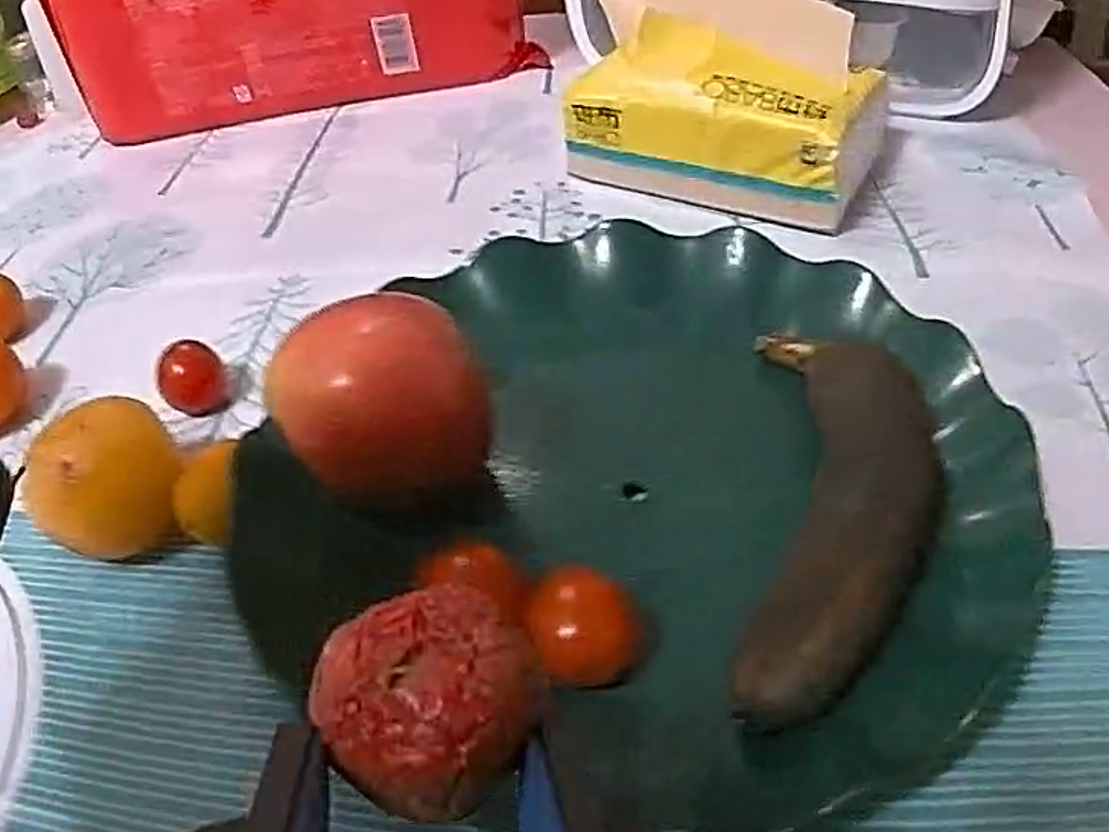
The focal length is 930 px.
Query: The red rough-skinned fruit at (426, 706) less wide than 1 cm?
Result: No.
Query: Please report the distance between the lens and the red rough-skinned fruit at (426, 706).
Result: Close to 10.7 cm.
